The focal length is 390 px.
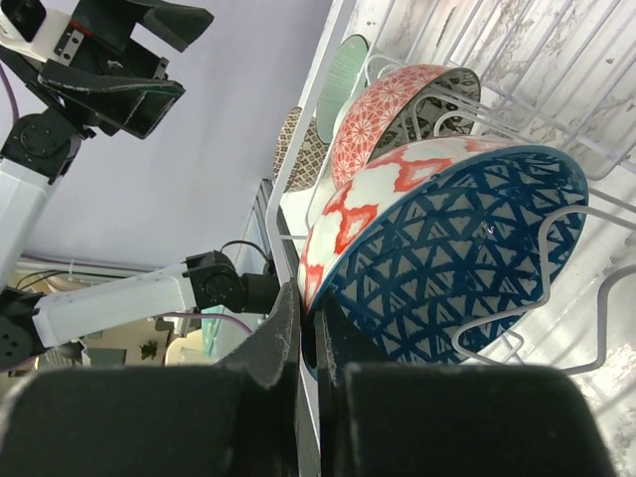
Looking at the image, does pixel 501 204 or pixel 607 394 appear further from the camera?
pixel 607 394

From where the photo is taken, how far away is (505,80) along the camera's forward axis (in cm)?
28.1

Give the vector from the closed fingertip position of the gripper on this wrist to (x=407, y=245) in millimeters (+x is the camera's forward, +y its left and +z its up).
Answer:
(28, -44, 18)

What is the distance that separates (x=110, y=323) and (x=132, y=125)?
28.0 centimetres

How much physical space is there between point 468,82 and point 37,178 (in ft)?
1.498

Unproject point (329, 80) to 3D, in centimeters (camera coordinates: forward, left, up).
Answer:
(44.6, -1.5, 18.2)

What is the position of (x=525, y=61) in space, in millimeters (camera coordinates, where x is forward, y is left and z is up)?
(268, -145, 124)

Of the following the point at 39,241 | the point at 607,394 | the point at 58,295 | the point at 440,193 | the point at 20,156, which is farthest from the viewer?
the point at 39,241

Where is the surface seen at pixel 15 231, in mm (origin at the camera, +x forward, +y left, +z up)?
(453, 355, 10)

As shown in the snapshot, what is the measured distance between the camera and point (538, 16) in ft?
0.864

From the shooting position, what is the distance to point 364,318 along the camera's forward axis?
17.1 cm

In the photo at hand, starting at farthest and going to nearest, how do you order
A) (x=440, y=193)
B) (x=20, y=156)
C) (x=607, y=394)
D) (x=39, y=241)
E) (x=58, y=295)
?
1. (x=39, y=241)
2. (x=58, y=295)
3. (x=20, y=156)
4. (x=607, y=394)
5. (x=440, y=193)

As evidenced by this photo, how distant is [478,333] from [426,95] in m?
0.128

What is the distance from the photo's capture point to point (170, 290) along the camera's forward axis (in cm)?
53.2

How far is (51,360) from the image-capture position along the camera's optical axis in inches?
26.26

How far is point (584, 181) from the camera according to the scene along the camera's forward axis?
0.136 meters

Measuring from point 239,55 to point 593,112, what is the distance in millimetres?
617

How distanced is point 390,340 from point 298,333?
89 millimetres

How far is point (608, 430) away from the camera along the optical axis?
0.629ft

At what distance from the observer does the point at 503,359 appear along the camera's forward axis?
9.88 inches

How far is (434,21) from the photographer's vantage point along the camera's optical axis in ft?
1.208

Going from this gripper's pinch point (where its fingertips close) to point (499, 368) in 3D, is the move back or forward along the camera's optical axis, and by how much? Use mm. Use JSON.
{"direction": "back", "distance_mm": 114}

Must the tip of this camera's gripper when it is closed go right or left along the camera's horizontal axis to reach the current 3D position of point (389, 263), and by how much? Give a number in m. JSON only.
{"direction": "right", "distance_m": 0.035}

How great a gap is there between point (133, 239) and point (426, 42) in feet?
2.413

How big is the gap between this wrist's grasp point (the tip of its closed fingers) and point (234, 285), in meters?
0.429

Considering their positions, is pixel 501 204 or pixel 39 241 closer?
pixel 501 204
